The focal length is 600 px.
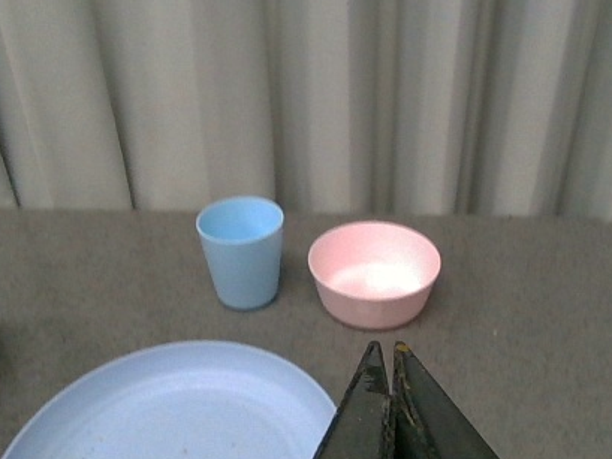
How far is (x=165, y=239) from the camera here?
0.659 meters

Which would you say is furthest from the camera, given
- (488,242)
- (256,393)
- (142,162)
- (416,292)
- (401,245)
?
(142,162)

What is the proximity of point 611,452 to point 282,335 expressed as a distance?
10.55 inches

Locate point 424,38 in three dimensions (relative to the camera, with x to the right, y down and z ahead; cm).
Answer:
(12.3, -20.0, 61.5)

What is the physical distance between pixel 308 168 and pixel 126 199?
22.5 cm

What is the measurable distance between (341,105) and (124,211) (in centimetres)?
28.8

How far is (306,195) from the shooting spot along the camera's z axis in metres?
0.716

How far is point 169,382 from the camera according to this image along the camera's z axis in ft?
1.520

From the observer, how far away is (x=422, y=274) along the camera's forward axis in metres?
0.558

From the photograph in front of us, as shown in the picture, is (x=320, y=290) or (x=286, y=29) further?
(x=286, y=29)

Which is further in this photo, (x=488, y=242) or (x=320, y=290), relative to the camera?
(x=488, y=242)

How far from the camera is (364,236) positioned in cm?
60.1

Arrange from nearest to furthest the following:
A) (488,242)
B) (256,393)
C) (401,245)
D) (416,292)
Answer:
(256,393) < (416,292) < (401,245) < (488,242)

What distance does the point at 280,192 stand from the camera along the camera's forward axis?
2.360ft

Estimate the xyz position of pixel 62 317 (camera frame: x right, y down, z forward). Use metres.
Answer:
(-0.225, 0.081, 0.556)

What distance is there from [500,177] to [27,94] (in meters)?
0.528

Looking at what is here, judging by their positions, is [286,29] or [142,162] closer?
[286,29]

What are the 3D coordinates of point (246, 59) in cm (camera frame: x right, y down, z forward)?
(-6.2, -17.8, 61.9)

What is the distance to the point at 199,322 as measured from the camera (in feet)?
1.784

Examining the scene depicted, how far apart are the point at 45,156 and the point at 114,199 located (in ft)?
0.296

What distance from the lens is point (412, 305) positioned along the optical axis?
510 mm

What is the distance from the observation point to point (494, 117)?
0.663 metres

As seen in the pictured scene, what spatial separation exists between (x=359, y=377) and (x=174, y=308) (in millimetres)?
492
